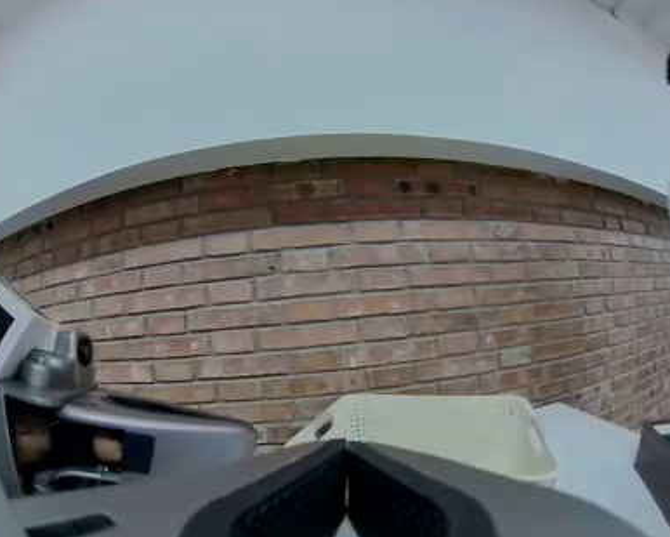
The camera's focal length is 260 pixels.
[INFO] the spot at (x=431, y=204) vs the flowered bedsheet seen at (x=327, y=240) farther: flowered bedsheet not visible
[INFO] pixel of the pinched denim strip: not in the image
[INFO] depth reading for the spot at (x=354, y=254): 24.2 inches
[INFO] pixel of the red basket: not in view
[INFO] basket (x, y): (x=434, y=426)
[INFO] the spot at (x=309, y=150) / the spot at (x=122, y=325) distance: 24.6 inches
